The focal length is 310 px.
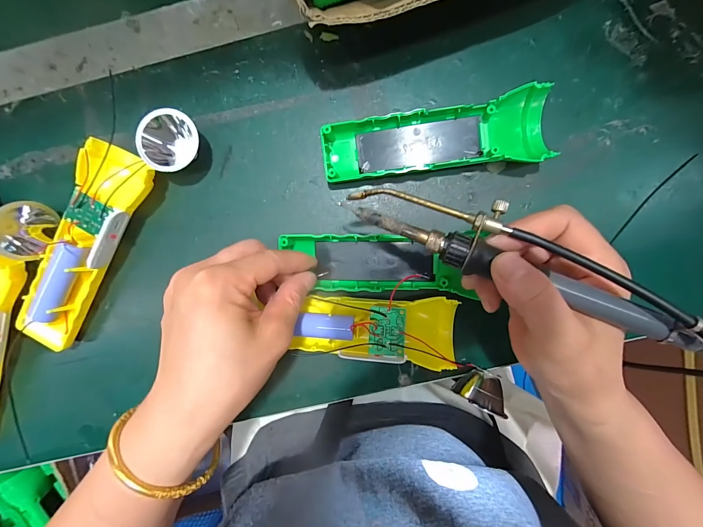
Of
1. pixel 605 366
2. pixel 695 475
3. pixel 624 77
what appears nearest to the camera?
pixel 605 366

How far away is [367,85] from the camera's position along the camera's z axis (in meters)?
0.244

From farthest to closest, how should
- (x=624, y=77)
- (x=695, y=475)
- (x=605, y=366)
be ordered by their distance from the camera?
(x=624, y=77) → (x=695, y=475) → (x=605, y=366)

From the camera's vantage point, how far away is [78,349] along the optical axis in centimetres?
27.0

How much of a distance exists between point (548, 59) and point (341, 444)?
36.7 centimetres

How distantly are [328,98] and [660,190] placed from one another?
26.7 cm

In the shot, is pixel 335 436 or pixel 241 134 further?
pixel 335 436

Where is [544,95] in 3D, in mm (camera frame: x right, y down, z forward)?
(138, -121, 219)

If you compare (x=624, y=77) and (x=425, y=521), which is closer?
(x=425, y=521)

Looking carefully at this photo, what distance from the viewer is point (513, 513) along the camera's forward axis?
0.202 m

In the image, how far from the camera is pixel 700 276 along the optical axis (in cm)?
24.6

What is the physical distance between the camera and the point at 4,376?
0.869 ft

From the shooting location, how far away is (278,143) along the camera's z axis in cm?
25.0

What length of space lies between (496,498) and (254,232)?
26.3 cm

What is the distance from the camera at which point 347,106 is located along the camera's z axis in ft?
0.808

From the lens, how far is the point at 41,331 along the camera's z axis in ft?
0.795

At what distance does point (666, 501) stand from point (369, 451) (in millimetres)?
199

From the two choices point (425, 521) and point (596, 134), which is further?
point (596, 134)

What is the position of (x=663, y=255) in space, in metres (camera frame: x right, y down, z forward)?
(0.245, -0.007, 0.239)

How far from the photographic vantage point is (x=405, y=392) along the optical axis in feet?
1.039

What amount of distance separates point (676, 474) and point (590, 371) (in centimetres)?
12.0

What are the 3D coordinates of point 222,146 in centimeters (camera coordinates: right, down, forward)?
(-10.5, -9.6, 25.2)

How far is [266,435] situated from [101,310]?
19.0 centimetres
